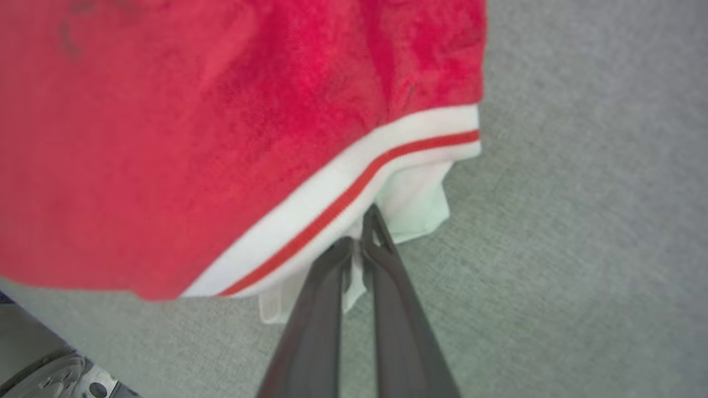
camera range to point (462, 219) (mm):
113
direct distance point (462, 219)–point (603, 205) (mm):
64
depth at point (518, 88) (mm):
108
